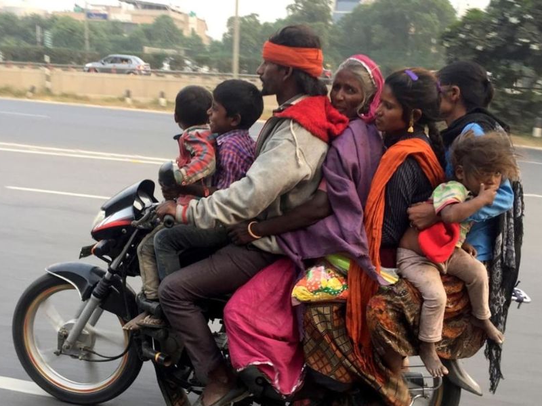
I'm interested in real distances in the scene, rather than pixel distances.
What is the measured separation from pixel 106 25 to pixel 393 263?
72.7 meters

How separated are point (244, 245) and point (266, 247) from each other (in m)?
0.10

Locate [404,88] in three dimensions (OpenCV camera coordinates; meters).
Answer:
(0.48, -0.42, 2.38)

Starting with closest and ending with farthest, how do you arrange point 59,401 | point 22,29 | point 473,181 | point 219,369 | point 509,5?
point 473,181 → point 219,369 → point 59,401 → point 509,5 → point 22,29

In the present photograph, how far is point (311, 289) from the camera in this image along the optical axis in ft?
8.14

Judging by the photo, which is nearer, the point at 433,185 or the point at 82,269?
the point at 433,185

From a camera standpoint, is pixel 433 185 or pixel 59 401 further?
pixel 59 401

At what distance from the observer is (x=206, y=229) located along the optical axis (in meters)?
2.52

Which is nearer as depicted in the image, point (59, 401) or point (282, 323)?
point (282, 323)

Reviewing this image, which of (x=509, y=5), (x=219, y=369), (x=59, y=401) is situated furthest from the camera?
(x=509, y=5)

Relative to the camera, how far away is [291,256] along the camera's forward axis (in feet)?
8.21

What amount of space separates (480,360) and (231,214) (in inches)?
84.8

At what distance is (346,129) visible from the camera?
96.9 inches

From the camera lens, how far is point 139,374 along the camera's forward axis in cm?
351

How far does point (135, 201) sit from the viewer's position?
2.92 metres

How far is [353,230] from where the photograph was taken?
2.40 metres

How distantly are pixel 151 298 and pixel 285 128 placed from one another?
0.96 m

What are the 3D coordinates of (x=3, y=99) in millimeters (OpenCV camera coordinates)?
(-8996, -3477, 22150)

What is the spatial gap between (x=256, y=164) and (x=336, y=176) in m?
0.30

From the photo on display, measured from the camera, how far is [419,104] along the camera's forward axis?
239 centimetres

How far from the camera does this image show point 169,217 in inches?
98.8

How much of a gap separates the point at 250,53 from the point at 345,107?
44.9 m

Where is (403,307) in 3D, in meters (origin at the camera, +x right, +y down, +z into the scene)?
(0.50, 0.39, 2.45)
